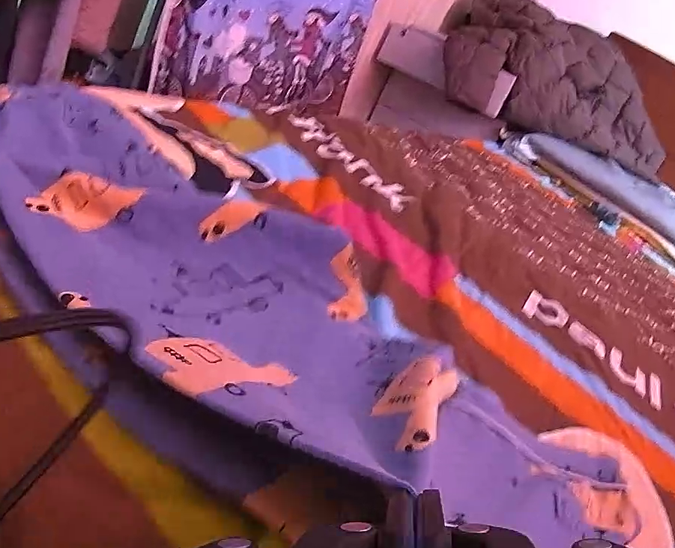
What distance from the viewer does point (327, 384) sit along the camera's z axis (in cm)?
25.4

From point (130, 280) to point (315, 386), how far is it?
0.371 ft

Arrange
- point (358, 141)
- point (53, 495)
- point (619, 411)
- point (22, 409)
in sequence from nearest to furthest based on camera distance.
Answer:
point (53, 495) < point (22, 409) < point (619, 411) < point (358, 141)

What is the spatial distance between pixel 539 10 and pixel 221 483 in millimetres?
1791

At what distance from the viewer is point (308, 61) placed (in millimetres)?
1257

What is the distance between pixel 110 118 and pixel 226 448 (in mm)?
296

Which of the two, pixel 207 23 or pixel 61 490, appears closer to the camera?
pixel 61 490

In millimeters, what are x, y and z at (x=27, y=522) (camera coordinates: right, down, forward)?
(-102, 73, 146)

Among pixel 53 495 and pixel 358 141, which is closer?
pixel 53 495

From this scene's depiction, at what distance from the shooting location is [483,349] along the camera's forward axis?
415mm

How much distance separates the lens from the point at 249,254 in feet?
1.109

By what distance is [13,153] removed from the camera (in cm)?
32.2

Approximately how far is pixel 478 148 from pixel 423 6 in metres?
0.656

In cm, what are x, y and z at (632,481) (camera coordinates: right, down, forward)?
(20.6, 14.1, 33.3)

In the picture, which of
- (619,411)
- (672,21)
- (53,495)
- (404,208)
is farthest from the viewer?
(672,21)

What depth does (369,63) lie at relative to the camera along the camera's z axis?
62.77 inches

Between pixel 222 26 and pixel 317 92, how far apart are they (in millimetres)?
354

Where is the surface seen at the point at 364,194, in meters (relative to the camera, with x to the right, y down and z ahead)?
(0.029, -0.089, 0.622)

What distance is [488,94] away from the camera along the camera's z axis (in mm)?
1400

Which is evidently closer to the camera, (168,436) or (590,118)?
(168,436)

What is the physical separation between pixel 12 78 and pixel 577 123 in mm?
1359

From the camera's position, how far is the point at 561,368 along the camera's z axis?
44.6 centimetres

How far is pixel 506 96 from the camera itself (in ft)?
4.620
